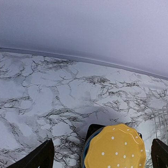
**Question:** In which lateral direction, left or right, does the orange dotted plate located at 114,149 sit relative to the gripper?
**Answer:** Right

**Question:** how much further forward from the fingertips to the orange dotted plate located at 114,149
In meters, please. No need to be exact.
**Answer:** 0.12 m

